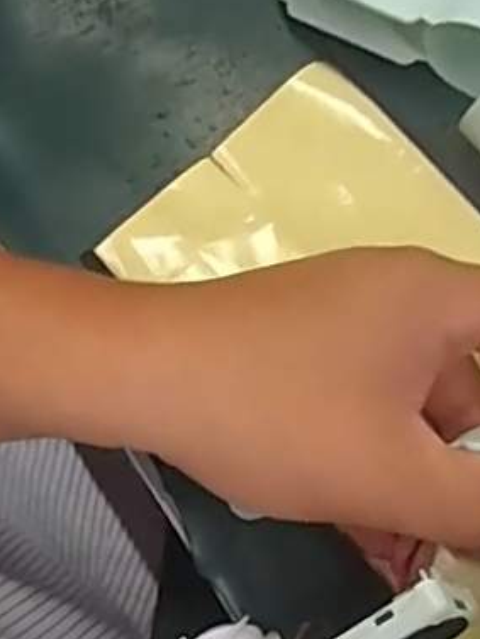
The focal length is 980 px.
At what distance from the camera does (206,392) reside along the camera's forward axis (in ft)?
0.773

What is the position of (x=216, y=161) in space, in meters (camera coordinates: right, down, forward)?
(-0.008, -0.052, 0.325)

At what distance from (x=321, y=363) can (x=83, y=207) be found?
124mm

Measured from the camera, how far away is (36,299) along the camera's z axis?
247mm

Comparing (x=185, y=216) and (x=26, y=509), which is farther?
(x=26, y=509)

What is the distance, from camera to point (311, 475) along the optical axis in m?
0.235

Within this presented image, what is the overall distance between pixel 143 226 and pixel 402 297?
10.6 centimetres

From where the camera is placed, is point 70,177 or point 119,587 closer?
point 70,177

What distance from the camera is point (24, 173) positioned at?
1.078 ft

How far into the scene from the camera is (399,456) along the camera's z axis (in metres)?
0.233

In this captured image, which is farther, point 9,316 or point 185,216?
point 185,216

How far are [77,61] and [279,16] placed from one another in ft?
0.231

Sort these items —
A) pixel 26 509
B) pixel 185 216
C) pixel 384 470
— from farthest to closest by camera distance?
pixel 26 509, pixel 185 216, pixel 384 470

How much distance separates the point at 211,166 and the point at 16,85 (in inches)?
2.92

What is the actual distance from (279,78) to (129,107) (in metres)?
0.051

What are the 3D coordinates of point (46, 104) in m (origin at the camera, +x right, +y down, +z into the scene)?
(-0.065, -0.073, 0.334)

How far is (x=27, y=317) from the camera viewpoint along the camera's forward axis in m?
0.244

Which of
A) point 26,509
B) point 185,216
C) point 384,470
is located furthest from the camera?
point 26,509

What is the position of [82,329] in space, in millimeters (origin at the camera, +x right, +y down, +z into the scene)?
(-39, 3, 244)

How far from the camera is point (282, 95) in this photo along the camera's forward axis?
12.73 inches

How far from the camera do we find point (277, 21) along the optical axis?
13.14 inches

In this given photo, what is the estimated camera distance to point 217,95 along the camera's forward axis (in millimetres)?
331

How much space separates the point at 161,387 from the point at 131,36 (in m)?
0.153
